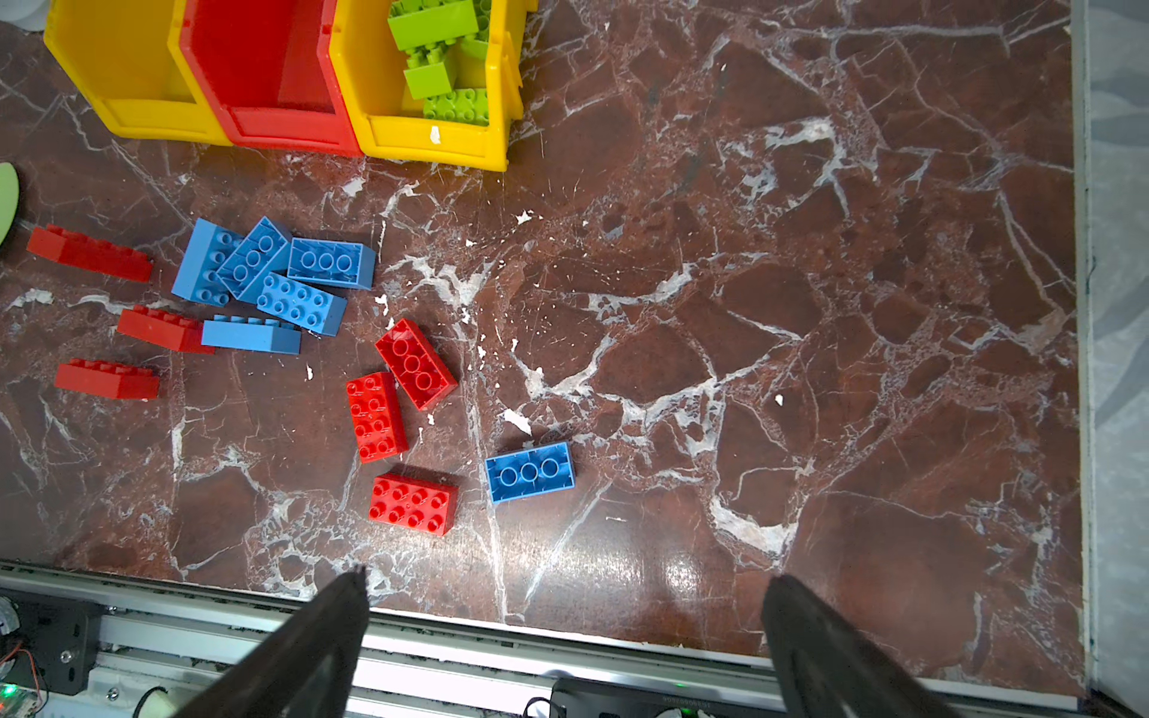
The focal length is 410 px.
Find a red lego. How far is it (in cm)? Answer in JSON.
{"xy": [421, 372], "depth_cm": 32.2}
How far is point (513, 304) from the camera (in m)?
0.337
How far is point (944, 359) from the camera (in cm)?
29.4
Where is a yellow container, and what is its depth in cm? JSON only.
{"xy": [114, 40], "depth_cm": 34.8}
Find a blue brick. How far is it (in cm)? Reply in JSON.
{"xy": [325, 262], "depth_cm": 34.1}
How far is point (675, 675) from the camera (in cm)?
30.5
